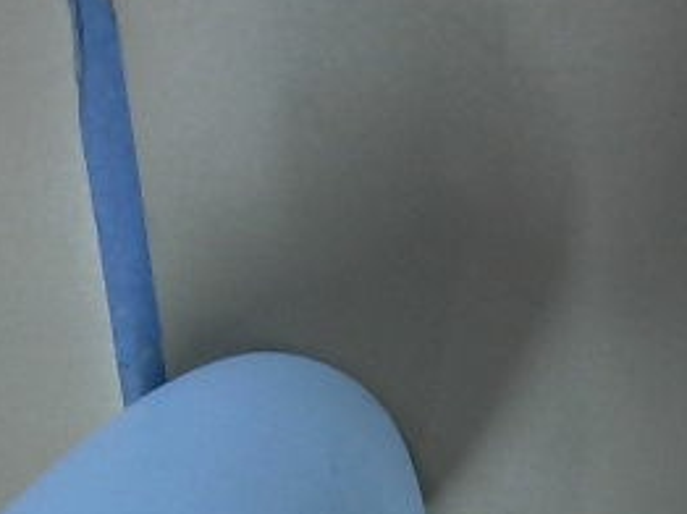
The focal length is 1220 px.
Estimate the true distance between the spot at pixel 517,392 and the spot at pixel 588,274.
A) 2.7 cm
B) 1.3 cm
A
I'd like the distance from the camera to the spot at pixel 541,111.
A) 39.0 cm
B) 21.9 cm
B
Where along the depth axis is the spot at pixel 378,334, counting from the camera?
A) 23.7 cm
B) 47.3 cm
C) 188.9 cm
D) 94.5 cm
A
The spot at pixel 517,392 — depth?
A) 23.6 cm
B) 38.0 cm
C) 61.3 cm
A
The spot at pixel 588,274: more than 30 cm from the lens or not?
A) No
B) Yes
A
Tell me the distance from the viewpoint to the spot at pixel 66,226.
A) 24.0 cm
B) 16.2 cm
A
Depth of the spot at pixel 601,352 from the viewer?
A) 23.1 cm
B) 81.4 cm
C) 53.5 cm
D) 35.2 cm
A
